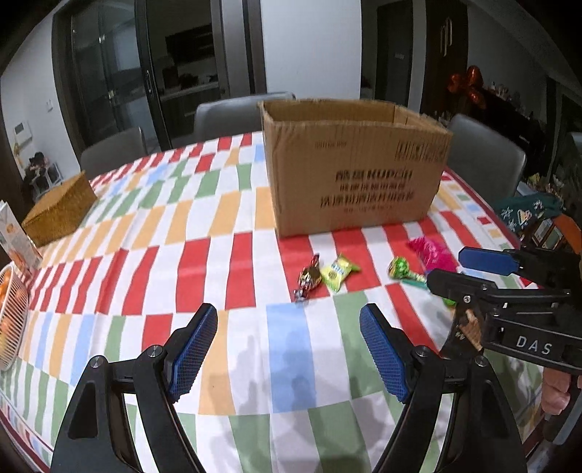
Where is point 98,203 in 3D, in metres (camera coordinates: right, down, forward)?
(-0.502, -0.116, 0.425)

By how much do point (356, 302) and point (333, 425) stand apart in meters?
0.129

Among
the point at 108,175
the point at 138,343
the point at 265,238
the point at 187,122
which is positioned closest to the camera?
the point at 138,343

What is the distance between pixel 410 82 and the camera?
181.7 cm

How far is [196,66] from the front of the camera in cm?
234.6

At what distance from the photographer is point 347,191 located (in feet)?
0.814

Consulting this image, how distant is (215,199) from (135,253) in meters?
0.166

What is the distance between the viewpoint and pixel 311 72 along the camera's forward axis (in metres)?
1.040

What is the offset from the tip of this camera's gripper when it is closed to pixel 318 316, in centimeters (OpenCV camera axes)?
(3.1, 3.5, 8.8)

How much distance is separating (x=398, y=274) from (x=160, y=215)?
15.17 inches

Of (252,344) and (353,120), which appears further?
(353,120)

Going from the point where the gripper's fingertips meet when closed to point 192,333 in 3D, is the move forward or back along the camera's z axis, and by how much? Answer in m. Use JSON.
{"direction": "back", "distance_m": 0.044}

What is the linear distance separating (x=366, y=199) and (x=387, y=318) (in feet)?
0.470

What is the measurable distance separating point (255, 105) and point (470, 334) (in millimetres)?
826

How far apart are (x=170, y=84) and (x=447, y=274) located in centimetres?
401.9

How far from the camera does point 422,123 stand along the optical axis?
0.831ft

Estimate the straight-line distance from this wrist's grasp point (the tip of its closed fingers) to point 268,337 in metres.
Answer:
0.094

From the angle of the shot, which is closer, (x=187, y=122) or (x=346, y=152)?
(x=346, y=152)

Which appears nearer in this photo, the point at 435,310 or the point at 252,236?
the point at 435,310

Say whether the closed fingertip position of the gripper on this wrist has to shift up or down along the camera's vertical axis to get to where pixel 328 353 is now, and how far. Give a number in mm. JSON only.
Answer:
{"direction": "down", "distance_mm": 64}

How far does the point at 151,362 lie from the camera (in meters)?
0.065

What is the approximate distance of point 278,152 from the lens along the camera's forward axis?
0.204 meters

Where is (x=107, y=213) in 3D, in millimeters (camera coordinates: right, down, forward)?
(-415, -80, 385)

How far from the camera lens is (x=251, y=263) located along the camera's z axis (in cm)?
27.0

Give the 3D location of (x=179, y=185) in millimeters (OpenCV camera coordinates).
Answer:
(-230, -131, 422)

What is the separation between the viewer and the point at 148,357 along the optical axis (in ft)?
0.218

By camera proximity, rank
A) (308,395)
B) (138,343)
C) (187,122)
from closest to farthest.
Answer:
1. (308,395)
2. (138,343)
3. (187,122)
